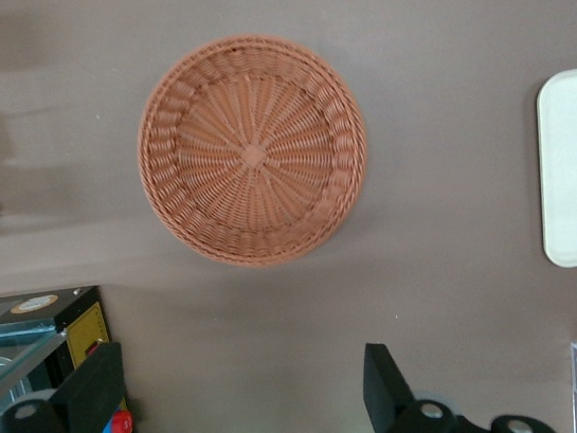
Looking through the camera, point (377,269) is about 606 millimetres away.
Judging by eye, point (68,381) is 118 millimetres from the camera.
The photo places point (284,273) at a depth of 611 millimetres.
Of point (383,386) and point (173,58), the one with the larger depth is point (173,58).
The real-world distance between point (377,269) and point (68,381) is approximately 526 millimetres.
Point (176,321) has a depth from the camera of 633 millimetres.
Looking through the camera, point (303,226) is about 568 millimetres away.
